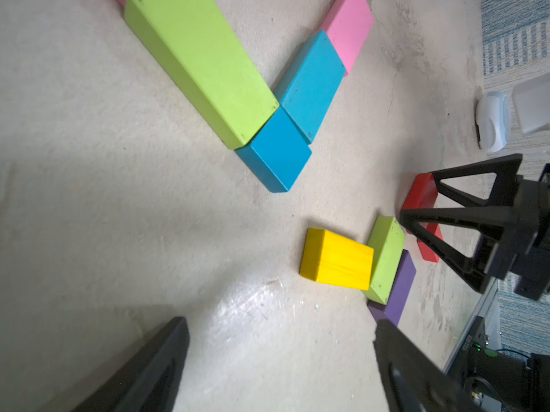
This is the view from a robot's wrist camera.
[INFO] closer to TCP (the yellow block seen at (337, 261)/the lime green block seen at (183, 30)): yellow block
[INFO] wrist-cam gripper alignment to the teal block seen at (275, 155) (inches; positive means right and up): (-0.2, 2.2)
[INFO] the teal block seen at (275, 155) depth along approach from fingertips (inches): 1.8
